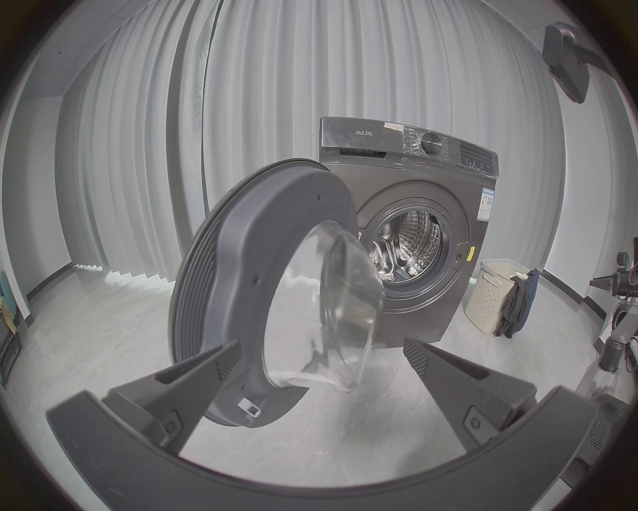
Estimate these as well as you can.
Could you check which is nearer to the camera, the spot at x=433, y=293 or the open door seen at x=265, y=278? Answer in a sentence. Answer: The closer one is the open door seen at x=265, y=278.
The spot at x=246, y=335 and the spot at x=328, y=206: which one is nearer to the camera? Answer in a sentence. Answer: That's the spot at x=246, y=335.
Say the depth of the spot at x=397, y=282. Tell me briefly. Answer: About 62.7 centimetres from the camera.
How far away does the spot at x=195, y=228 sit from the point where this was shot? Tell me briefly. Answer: 100.4 centimetres, roughly.
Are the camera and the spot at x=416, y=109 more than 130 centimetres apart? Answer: Nope.
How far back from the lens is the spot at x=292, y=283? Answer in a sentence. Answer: The camera is 18.0 centimetres from the spot at x=292, y=283.
